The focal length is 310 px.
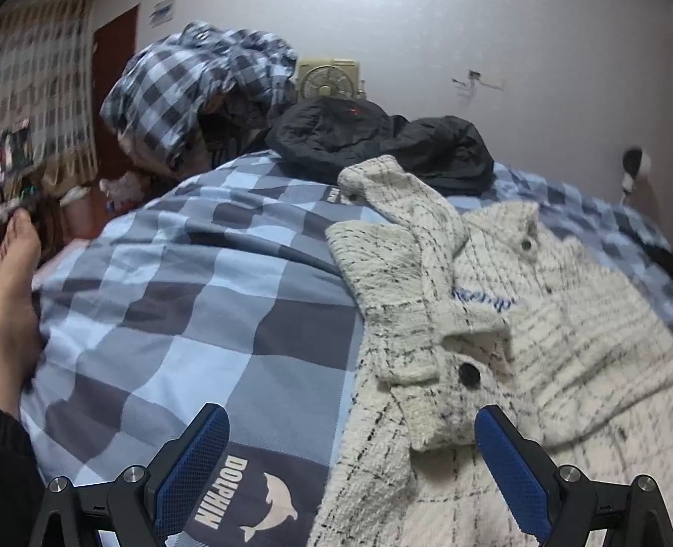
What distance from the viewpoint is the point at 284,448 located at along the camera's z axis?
17.2 centimetres

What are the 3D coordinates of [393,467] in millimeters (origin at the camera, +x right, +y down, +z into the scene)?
(30, 102, 141)

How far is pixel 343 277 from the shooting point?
0.299m

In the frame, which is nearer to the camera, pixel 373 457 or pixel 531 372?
pixel 373 457

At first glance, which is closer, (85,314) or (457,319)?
(457,319)

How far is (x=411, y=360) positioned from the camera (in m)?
0.184

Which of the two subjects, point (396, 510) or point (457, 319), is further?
point (457, 319)

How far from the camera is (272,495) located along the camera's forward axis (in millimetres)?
144

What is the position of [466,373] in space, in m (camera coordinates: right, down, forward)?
(0.077, 0.058, 0.165)

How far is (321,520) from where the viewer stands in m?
0.118

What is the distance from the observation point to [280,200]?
0.525 metres

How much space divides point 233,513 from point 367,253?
265 mm

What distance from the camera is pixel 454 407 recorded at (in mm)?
152

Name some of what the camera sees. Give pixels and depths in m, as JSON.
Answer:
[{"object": "cream jacket", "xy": [525, 331], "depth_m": 0.264}, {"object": "blue checked quilt", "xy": [186, 300], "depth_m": 0.284}, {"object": "fan", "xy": [327, 80], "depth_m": 1.625}, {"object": "dark coat", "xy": [378, 138], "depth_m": 0.697}]

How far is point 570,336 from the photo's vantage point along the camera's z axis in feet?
0.768

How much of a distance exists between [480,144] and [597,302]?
0.497 metres

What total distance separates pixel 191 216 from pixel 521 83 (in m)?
2.194

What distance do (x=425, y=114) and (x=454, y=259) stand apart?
1.846 m
